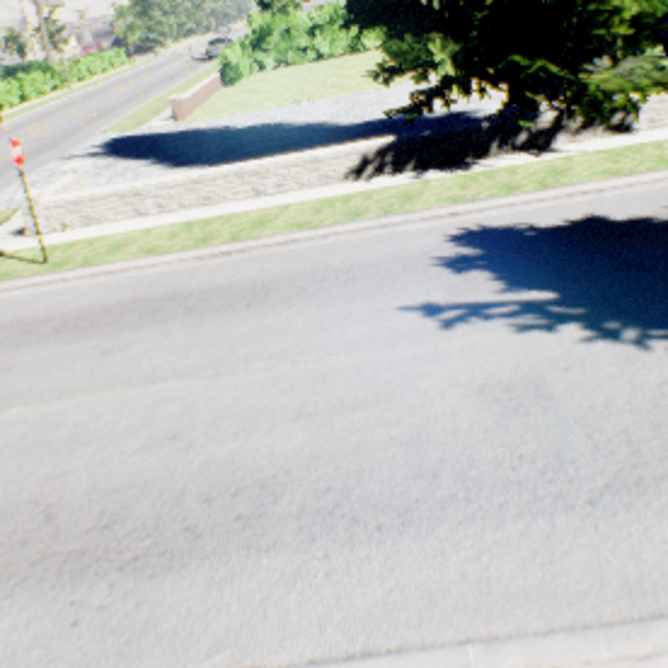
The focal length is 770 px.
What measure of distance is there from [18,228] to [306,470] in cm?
1244

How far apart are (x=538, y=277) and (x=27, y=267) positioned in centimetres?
911

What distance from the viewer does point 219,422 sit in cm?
803

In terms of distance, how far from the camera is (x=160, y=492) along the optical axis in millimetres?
7144

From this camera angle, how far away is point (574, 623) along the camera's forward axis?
5148 mm

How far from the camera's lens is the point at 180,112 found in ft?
94.8

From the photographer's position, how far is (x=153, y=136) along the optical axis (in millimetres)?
26529

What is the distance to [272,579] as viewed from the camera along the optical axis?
5.95 m

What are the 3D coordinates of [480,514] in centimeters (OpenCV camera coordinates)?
(109, 127, 615)

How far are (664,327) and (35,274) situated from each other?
10165mm

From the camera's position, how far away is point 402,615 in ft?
17.9

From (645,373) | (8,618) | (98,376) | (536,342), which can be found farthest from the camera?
(98,376)

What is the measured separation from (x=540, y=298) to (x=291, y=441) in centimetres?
359

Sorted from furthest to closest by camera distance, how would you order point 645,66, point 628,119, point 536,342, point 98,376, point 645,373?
point 628,119 > point 645,66 > point 98,376 > point 536,342 > point 645,373

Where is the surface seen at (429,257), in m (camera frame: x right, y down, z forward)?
(1.37, -1.16, 11.07)

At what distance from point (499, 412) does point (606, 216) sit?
5.34m

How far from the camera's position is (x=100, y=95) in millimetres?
47028

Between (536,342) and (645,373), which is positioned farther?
(536,342)

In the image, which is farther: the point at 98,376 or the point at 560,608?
the point at 98,376

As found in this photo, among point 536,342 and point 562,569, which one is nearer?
point 562,569

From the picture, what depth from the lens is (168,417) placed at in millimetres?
8301

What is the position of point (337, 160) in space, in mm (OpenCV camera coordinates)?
(73, -3554, 15249)

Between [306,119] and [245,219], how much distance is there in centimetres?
1097
